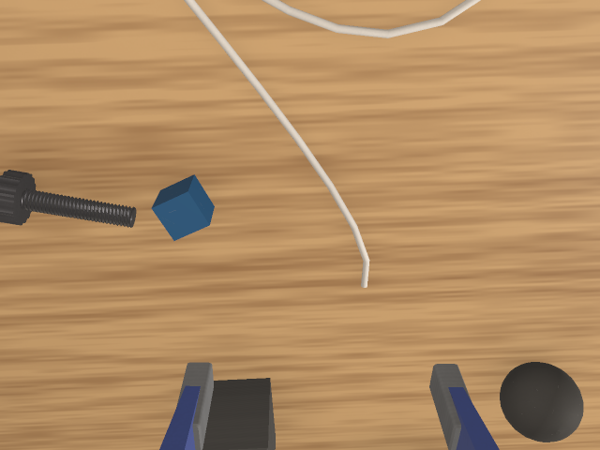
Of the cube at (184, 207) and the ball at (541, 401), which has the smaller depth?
The cube.
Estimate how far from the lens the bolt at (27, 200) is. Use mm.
About 229 millimeters.
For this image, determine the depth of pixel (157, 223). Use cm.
About 25.5 centimeters.
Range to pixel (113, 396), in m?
About 0.311 meters.
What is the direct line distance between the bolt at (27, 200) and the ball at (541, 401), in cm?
About 27.2 centimeters.
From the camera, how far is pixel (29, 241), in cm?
About 25.8 centimeters.
